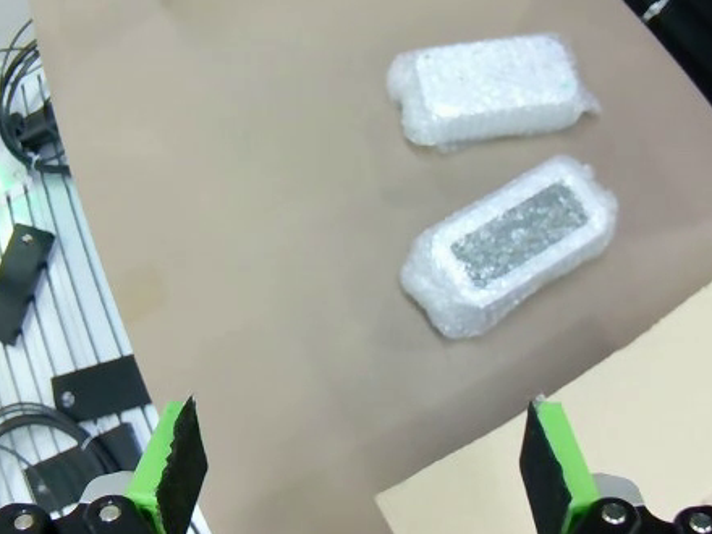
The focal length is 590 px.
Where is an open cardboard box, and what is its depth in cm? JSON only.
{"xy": [652, 445], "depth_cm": 30.4}
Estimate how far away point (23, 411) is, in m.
0.604
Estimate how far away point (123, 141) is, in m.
0.549
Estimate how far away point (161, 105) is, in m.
0.558
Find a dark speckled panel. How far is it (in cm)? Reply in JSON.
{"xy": [515, 245], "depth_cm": 42.1}
